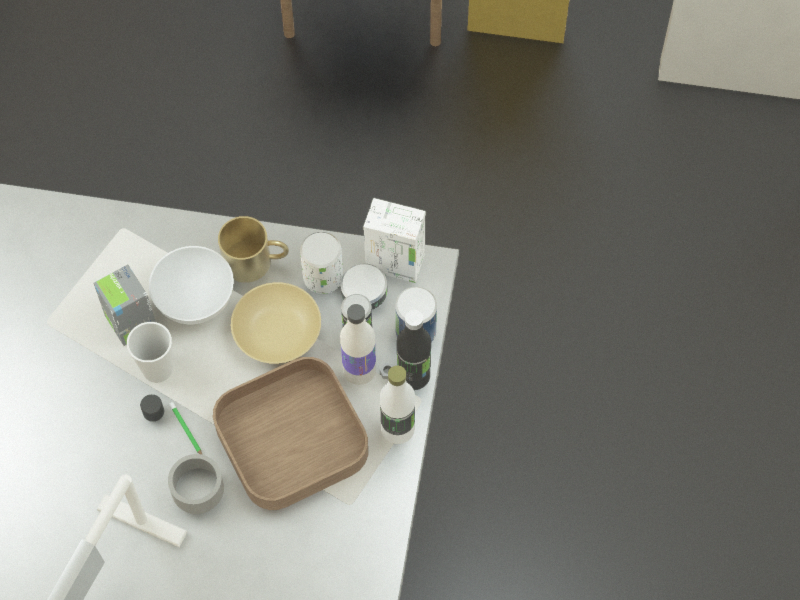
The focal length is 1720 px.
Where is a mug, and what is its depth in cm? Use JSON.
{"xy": [247, 248], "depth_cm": 319.4}
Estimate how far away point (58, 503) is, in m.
2.971
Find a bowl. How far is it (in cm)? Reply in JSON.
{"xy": [275, 322], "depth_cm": 312.2}
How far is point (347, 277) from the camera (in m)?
3.130
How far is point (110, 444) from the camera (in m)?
3.020
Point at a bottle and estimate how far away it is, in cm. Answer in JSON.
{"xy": [358, 347], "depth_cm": 293.9}
